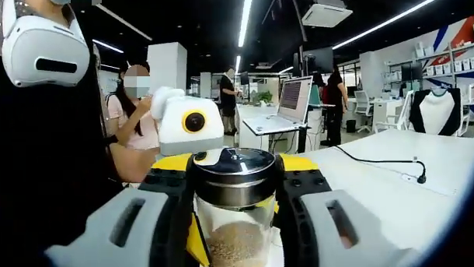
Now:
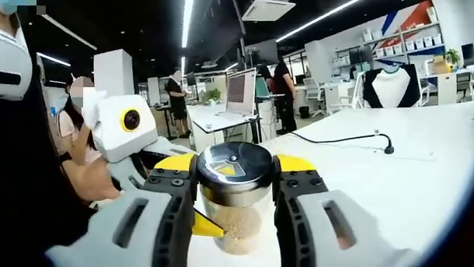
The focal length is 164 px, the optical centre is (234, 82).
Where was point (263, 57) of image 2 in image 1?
[318, 65]
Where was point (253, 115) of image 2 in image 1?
[303, 124]
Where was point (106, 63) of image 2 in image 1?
[161, 54]
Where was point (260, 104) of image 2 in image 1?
[310, 112]
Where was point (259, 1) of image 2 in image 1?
[316, 6]
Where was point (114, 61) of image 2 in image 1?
[169, 53]
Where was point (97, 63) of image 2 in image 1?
[151, 53]
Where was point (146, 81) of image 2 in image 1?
[199, 75]
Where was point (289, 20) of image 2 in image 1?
[346, 28]
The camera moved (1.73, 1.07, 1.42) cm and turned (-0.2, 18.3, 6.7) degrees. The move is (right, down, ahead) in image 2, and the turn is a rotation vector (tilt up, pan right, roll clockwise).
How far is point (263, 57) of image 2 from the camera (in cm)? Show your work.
Same point in image 1: (318, 65)
Lens distortion: too large to triangulate
Depth by eye: about 211.8 cm
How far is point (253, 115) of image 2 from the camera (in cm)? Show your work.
Same point in image 1: (303, 124)
Lens distortion: too large to triangulate
Depth by eye: about 79.1 cm
